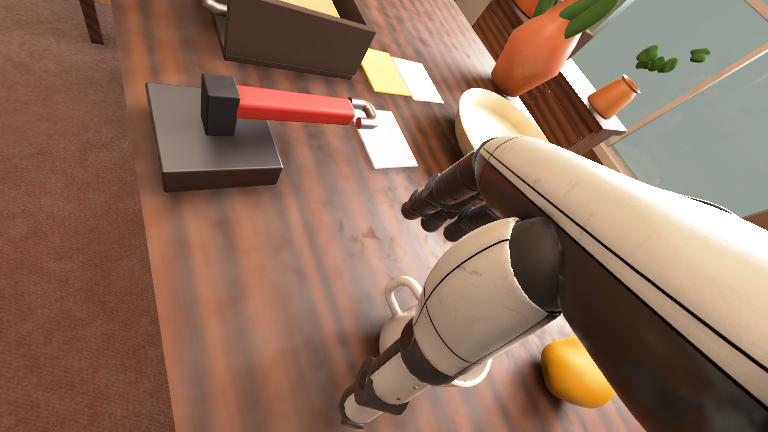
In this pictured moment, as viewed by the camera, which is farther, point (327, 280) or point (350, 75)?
point (350, 75)

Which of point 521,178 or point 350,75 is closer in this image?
point 521,178

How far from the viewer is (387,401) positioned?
0.492 ft

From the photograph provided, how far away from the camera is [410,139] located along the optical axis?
57.7 centimetres

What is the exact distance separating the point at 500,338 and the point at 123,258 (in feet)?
3.653

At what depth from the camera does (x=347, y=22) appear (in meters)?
0.465

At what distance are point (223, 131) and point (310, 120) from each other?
0.098 m

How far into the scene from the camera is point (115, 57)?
114.5 centimetres

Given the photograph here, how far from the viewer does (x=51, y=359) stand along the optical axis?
0.712 m

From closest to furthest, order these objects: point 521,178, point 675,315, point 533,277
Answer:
point 675,315
point 533,277
point 521,178

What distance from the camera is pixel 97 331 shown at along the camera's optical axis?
30.41 inches

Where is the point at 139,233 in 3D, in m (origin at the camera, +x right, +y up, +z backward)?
(-0.756, -0.054, -0.917)

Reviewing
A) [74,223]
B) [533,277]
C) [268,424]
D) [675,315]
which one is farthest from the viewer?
[74,223]

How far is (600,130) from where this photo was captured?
4.847 ft

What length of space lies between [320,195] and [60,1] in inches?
62.27

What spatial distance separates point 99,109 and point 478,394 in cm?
141.6

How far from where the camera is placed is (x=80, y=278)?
2.638 feet

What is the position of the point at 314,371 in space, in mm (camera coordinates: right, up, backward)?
(-72, -161, -308)

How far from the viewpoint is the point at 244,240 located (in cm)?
33.5

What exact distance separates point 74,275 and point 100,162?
37.5 centimetres

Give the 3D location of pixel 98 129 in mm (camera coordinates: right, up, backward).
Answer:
(-960, 291, -997)

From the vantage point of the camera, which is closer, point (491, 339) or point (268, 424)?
point (491, 339)

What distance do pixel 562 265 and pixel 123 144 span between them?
4.419ft
